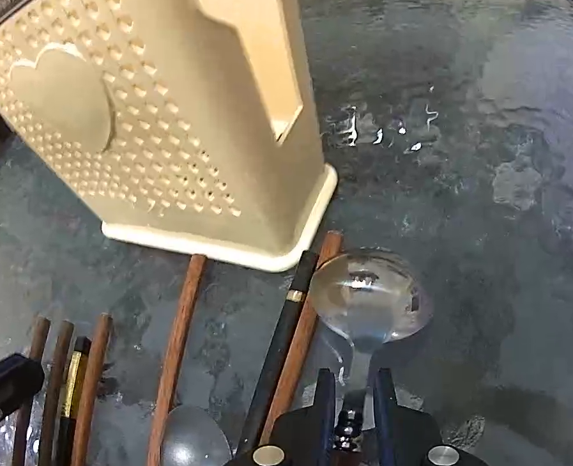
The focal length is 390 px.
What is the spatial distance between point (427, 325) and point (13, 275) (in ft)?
0.893

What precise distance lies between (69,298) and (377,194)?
7.01 inches

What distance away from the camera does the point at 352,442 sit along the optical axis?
103mm

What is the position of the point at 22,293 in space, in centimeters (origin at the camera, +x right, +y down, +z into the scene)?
(-18.1, 3.4, 21.9)

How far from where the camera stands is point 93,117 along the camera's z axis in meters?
0.120

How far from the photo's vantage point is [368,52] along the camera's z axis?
0.878 ft

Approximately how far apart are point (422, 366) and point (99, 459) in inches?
5.70

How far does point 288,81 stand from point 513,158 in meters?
0.123

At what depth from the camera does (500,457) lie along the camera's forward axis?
0.332 ft

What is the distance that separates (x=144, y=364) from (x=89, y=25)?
0.447ft

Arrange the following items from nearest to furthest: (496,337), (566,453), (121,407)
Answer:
(566,453) → (496,337) → (121,407)

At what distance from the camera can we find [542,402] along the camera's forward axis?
0.107m

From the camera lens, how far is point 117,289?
0.633ft

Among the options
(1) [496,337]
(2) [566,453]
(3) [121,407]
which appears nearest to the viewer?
(2) [566,453]

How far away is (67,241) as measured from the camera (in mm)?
232

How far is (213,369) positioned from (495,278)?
12.0 cm

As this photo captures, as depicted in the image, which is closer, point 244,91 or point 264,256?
point 244,91

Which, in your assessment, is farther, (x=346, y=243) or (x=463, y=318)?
(x=346, y=243)

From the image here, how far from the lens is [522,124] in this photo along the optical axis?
0.187 m

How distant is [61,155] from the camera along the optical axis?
0.160m

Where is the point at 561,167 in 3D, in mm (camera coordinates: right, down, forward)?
(137, -38, 163)

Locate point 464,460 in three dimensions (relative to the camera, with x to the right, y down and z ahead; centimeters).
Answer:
(3.6, 4.8, 6.6)
